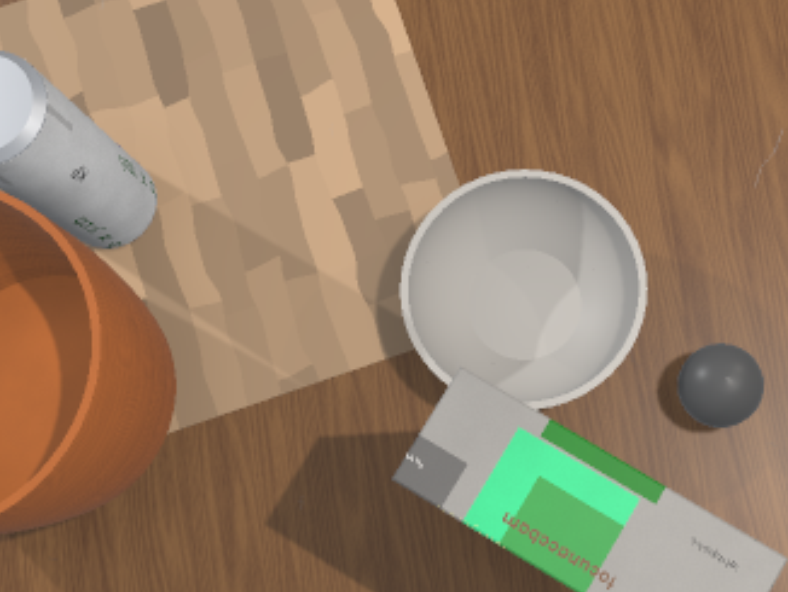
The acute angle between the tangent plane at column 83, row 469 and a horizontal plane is 88 deg.
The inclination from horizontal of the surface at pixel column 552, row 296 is 0 deg.
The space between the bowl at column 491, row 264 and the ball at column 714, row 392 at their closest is 0.030 m.
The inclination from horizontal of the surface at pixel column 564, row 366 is 40 deg.
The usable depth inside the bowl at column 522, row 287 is 0.036 m.
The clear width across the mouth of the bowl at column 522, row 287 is 0.115 m.
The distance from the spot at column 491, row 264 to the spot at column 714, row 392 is 0.138 m.
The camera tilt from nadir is 16 deg.
